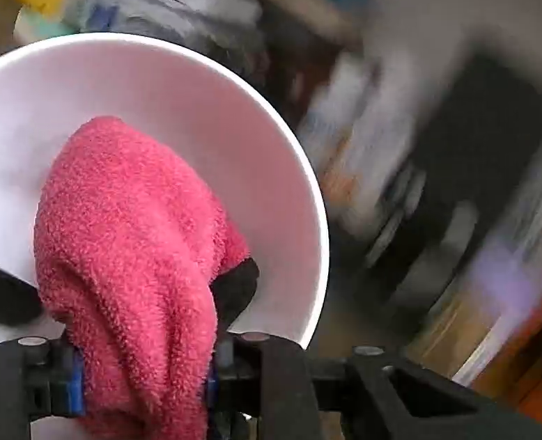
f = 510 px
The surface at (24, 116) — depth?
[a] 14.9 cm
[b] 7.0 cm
a
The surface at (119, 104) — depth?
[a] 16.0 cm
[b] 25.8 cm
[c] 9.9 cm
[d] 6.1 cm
a
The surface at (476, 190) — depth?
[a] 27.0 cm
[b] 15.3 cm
a
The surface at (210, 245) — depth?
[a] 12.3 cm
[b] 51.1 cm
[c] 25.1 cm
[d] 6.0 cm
a
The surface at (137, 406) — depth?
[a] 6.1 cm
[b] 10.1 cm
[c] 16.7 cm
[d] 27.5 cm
b
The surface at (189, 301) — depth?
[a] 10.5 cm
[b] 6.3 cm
a
